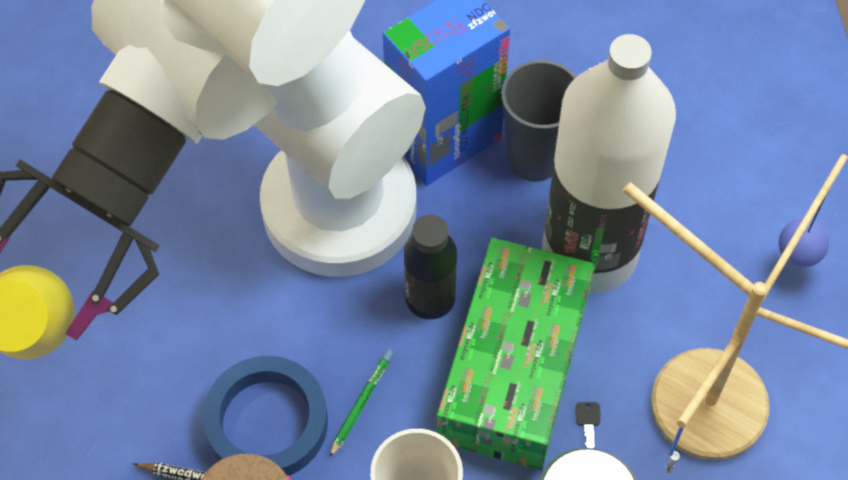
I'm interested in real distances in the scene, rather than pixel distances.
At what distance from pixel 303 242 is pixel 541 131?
232mm

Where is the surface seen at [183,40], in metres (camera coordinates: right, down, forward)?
(-0.168, -0.139, 1.046)

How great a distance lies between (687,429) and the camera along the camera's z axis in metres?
1.267

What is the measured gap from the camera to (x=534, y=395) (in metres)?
1.229

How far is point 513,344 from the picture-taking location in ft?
4.104

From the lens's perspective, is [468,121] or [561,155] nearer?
[561,155]

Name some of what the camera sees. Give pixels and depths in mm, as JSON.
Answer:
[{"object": "bottle", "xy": [430, 268], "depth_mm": 1249}, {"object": "box", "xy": [515, 353], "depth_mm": 1247}]

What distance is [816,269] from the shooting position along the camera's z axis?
1.353 meters

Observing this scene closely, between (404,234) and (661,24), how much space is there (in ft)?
1.162

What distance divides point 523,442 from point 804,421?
0.834 ft

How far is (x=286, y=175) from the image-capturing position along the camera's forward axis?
53.60 inches

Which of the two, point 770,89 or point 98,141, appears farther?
point 770,89

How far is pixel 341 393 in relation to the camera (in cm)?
129.8

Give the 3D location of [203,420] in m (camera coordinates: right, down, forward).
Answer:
(-0.186, 0.152, 1.261)

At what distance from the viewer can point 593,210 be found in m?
1.213

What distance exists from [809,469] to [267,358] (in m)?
0.470

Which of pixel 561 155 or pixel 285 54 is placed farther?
pixel 561 155

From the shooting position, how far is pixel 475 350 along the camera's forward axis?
49.15 inches
